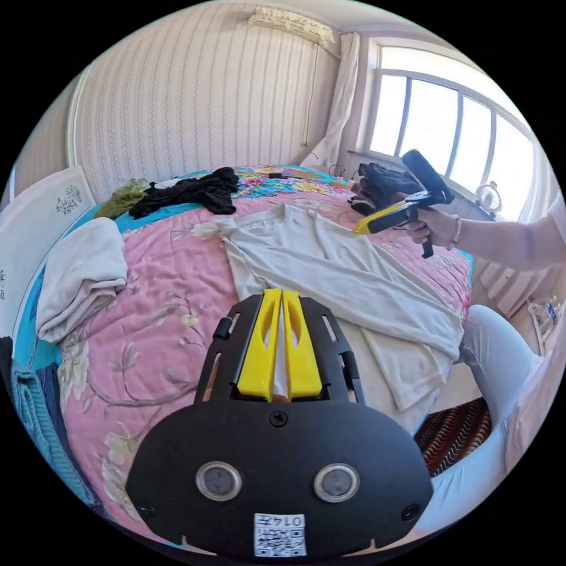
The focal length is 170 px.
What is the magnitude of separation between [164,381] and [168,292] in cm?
17.0

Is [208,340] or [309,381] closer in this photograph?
[309,381]

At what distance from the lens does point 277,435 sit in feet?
0.13

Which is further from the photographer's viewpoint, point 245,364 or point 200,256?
point 200,256

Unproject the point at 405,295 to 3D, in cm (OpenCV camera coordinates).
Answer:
(28.6, 1.6, 32.9)

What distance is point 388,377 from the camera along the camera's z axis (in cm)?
19.8

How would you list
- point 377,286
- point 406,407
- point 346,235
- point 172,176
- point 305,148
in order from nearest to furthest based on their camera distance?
point 406,407, point 377,286, point 346,235, point 172,176, point 305,148

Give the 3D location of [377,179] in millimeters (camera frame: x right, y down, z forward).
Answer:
(404, -472, 558)

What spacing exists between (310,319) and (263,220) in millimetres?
494

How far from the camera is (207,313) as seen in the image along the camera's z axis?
0.26m

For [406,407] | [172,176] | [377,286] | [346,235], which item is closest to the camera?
[406,407]

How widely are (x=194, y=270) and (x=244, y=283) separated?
0.392ft

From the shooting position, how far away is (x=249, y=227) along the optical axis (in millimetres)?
487

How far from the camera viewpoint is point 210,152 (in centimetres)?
123.2

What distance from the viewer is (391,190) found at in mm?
528

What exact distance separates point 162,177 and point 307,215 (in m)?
1.60

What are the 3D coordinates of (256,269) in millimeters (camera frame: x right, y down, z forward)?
(-60, -41, 352)

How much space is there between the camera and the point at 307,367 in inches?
2.70

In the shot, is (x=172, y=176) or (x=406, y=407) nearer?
(x=406, y=407)

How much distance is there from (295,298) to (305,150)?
7.884 ft

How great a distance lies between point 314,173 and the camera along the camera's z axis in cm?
140.9

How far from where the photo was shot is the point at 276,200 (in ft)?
2.25

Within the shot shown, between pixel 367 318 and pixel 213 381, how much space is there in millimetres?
273
